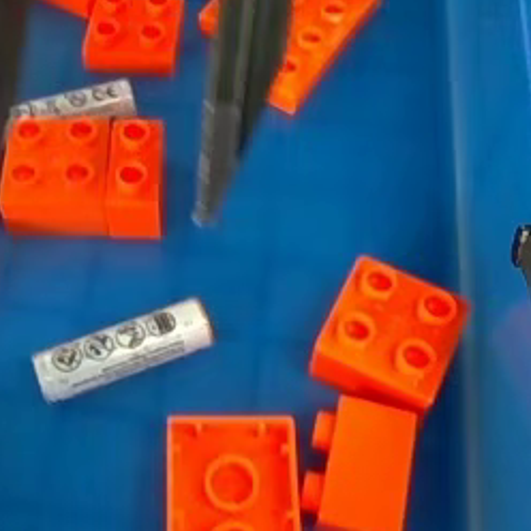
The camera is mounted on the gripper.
Input: Scanning the photo from right to left, which object comes up first: the battery at (95, 360) or the orange brick at (390, 335)?
Output: the orange brick
Input: If a vertical crop line were drawn between the battery at (95, 360) and the orange brick at (390, 335), which side, left or right, should you keep to retain the orange brick at (390, 335)?
Output: right
